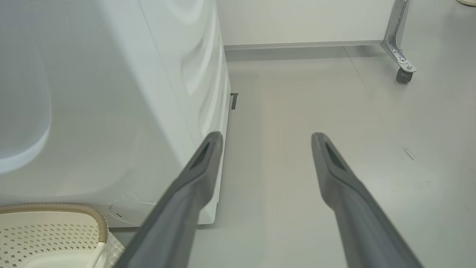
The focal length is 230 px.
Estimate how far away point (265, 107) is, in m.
0.677
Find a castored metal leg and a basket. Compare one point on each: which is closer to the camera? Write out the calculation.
Castored metal leg: pixel (407, 70), depth ≈ 70.3 cm
Basket: pixel (46, 244), depth ≈ 38.8 cm
Comparison: 38.8 < 70.3
Closer to the camera: basket
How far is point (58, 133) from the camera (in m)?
0.233
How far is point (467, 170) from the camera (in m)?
0.488
